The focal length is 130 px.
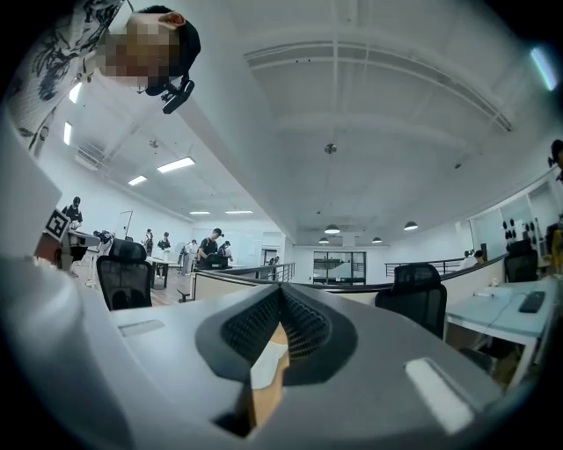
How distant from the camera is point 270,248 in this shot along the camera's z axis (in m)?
5.536

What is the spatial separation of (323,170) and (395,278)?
10.404 feet

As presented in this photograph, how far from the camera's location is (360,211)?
504.0 centimetres

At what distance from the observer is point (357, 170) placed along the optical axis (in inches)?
122.49

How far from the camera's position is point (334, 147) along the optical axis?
1.801 m

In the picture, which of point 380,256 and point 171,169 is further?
point 380,256

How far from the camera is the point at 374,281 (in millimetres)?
5464

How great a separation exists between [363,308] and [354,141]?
319.7 cm

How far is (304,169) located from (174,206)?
599.2 cm

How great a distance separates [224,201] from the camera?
5803mm

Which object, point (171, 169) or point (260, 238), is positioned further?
point (260, 238)

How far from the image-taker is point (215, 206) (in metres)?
6.170

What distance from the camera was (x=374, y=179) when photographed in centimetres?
329.8

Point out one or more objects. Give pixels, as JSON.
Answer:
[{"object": "shirt", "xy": [263, 375]}]

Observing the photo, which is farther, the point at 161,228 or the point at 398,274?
the point at 161,228

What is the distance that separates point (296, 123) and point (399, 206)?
509.4 centimetres

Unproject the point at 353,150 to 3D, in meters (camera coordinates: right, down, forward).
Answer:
(1.594, -1.539, 2.559)

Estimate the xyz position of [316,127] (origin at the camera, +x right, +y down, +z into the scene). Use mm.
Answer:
(662, -1751, 2197)
